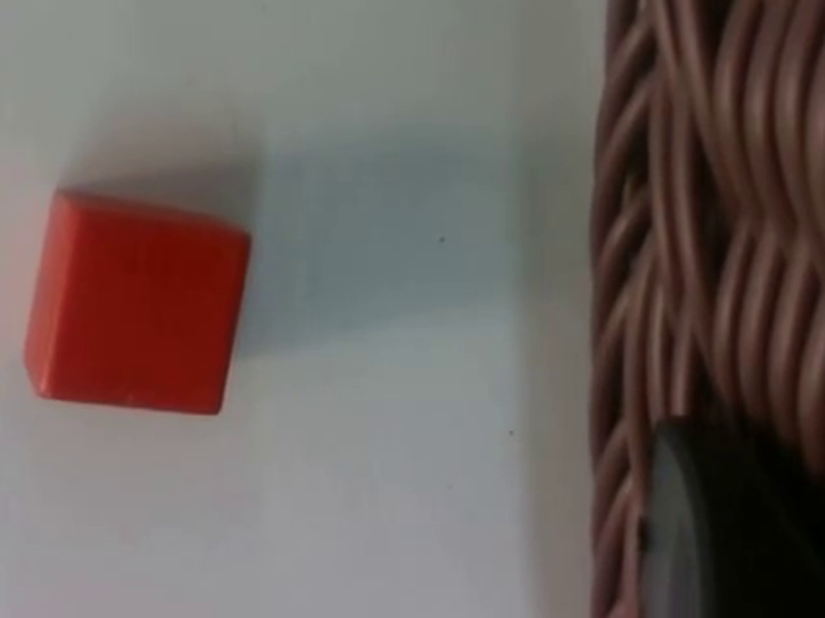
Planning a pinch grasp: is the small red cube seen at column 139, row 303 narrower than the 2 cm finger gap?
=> No
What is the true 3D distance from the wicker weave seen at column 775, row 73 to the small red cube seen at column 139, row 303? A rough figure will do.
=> Around 10 cm
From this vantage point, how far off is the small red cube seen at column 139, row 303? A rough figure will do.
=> Around 19 cm
